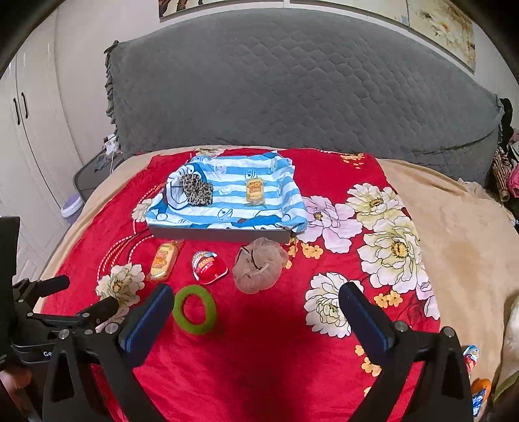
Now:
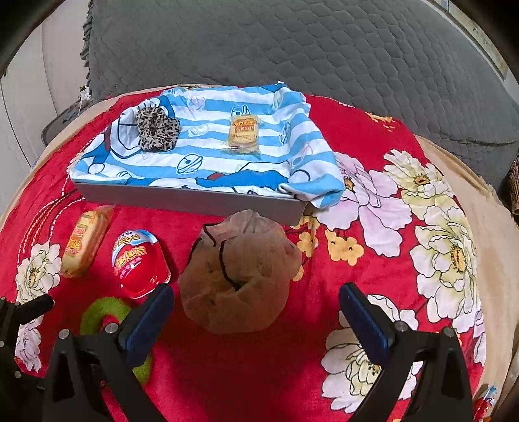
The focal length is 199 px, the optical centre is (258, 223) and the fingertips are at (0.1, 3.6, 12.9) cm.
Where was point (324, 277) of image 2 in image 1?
[301, 265]
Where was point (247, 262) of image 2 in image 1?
[263, 259]
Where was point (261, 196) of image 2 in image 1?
[268, 230]
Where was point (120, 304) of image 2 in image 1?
[199, 287]
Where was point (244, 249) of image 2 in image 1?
[261, 253]
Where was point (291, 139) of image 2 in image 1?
[283, 193]
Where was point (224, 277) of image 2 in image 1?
[254, 265]
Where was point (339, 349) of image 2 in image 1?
[312, 299]
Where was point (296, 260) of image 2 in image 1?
[285, 258]
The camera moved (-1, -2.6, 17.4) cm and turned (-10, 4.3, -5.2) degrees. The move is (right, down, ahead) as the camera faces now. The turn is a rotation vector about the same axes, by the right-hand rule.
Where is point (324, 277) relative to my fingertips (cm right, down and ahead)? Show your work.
Same point in image 1: (301, 265)
Lens distortion: small
Corrected for the turn = (301, 265) rotated by (10, -4.3, 5.2) degrees = (283, 232)
Disparity in y = 232 - 277 = -45 px
Pixels from centre = 232 - 223 = 9 px
Depth = (focal length * move down - pixels from centre * move ahead) / disparity = (199 * (-2.6) - 9 * 17.4) / (-45) = (-517.4 - 156.6) / (-45) = -674 / (-45) = 15.0 cm
Right of the camera ≈ 5.3 cm
Down from the camera ≈ 4.3 cm
Offset = (right, down, depth) - fingertips = (5.3, 4.3, 15.0) - (0.1, 3.6, 12.9) = (5.2, 0.7, 2.1) cm
Between the fingers? no
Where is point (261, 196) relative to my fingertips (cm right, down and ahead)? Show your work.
Same point in image 1: (268, 230)
Lens distortion: small
Corrected for the turn = (268, 230) rotated by (10, -4.3, 5.2) degrees = (254, 195)
Disparity in x = 254 - 261 = -7 px, too small to triangulate
Depth ≈ 16.6 cm
Right of the camera = (x - centre x) * depth / focal length = (261 - 258) * 16.6 / 199 = 0.3 cm
Down from the camera = (y - centre y) * depth / focal length = (196 - 223) * 16.6 / 199 = -2.3 cm
Offset = (right, down, depth) - fingertips = (0.3, -2.3, 16.6) - (0.1, 3.6, 12.9) = (0.2, -5.9, 3.7) cm
Between the fingers? no
